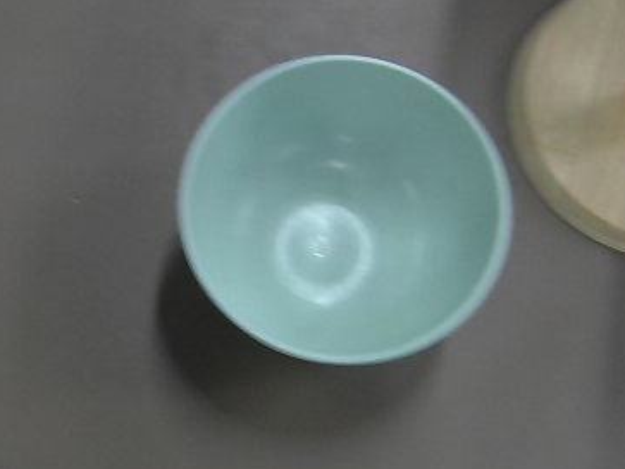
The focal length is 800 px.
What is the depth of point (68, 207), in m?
0.38
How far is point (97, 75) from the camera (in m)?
0.40
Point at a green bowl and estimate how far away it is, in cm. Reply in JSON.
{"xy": [345, 204], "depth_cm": 37.5}
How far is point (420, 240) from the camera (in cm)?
36.4
